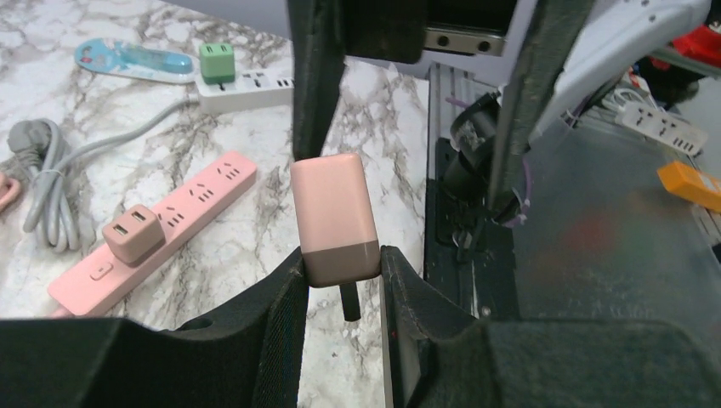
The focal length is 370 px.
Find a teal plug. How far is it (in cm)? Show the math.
Location: (216, 53)
Opposite edges: (215, 43), (218, 83)
Size in pixels = √((218 − 215)² + (83 − 43)²) = 40 px
Real size ≈ 5.0 cm
Depth = focal length × real size ÷ size in pixels = 370 × 5.0 ÷ 40 = 46.2 cm
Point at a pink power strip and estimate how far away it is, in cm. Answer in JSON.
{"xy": [101, 280], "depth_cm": 32.9}
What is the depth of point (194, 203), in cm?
39.4
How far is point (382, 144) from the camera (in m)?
0.561
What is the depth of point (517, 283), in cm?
47.2
